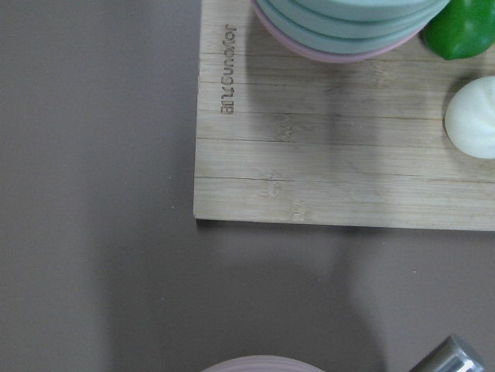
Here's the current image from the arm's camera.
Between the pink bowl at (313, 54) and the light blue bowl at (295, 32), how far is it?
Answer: 0.021 meters
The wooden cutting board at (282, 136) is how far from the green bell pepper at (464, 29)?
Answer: 0.143 meters
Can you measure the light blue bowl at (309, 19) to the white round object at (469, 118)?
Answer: 0.147 meters
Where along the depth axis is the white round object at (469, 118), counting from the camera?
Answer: 0.257 meters
